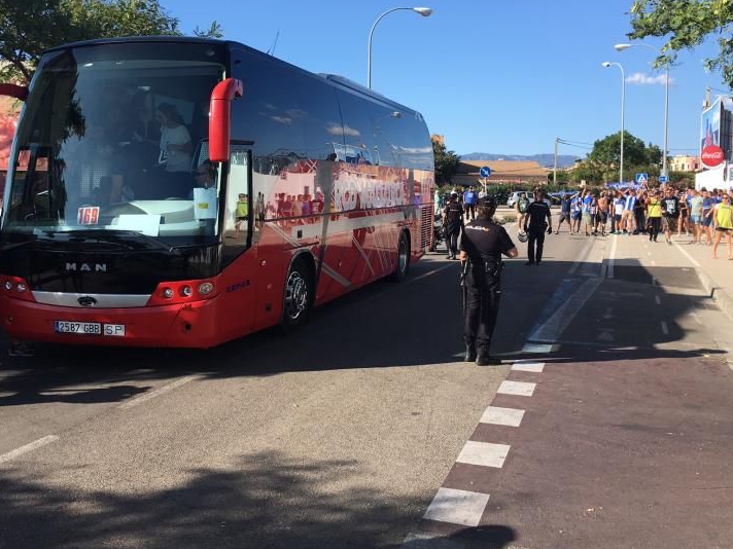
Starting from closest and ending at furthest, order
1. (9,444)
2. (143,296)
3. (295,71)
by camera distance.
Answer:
(9,444)
(143,296)
(295,71)

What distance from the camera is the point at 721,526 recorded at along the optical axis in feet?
13.9

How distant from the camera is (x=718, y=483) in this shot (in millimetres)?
4880

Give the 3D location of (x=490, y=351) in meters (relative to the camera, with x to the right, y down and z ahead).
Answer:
(1.42, 0.87, 8.42)

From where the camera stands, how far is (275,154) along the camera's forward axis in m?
8.09

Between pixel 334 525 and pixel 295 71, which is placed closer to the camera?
pixel 334 525

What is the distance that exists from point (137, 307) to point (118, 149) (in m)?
1.55

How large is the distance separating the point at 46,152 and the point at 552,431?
17.8ft

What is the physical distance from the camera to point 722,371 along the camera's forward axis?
315 inches

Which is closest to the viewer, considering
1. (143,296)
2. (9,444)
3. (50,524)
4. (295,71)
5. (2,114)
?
(50,524)

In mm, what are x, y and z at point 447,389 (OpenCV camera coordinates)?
(760, 1076, 6921)

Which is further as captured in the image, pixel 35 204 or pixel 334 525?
pixel 35 204

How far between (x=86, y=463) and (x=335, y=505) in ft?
5.80

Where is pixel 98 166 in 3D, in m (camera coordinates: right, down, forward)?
(-2.61, -1.06, 7.02)

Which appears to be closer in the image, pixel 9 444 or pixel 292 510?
pixel 292 510

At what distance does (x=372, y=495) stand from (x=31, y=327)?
440cm

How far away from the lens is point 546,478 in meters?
4.87

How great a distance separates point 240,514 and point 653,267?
1584 cm

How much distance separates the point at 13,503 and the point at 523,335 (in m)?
6.67

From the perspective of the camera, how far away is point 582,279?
50.7 feet

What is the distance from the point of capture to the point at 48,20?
14641 mm

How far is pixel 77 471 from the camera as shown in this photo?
15.6ft

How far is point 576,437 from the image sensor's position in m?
5.71
